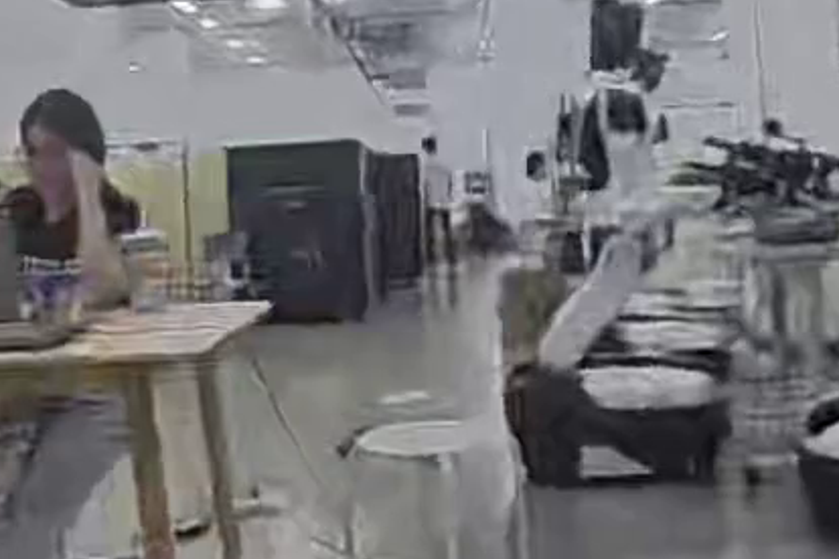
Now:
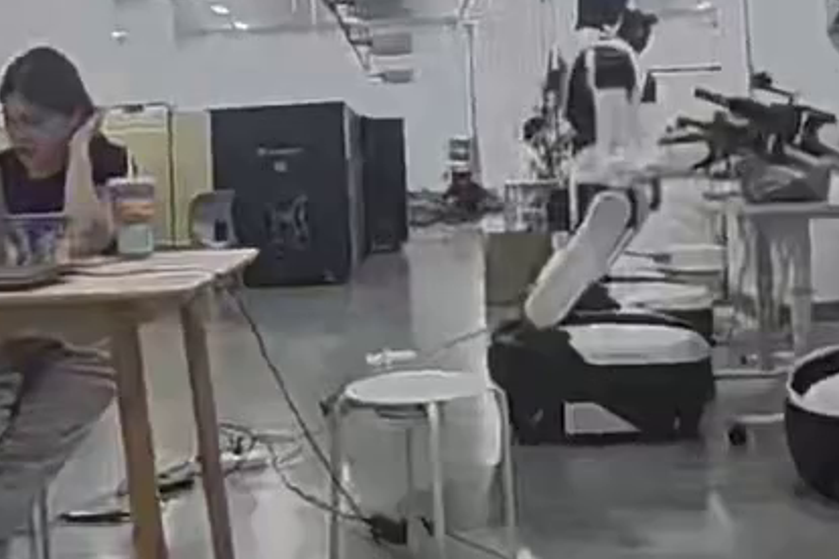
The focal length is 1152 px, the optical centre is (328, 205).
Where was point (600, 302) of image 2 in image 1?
[614, 344]
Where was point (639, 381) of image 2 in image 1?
[653, 424]
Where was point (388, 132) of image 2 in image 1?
[402, 168]
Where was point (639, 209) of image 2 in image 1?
[652, 250]
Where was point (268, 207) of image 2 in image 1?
[283, 245]
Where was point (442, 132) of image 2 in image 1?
[458, 166]
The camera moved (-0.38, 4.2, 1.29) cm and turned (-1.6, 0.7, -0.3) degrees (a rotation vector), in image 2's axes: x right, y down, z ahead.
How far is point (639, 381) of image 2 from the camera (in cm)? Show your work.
Same point in image 1: (653, 424)
Lens distortion: too large to triangulate
Depth by eye ≈ 341.8 cm
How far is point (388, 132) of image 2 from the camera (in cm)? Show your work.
Same point in image 1: (402, 168)
Lens distortion: small
Without the rotation = (402, 168) rotated by (1.6, -0.7, 0.3) degrees = (388, 136)
Disparity in y = 136 - 132 = 4 px, too small to triangulate
Depth by eye ≈ 808.2 cm
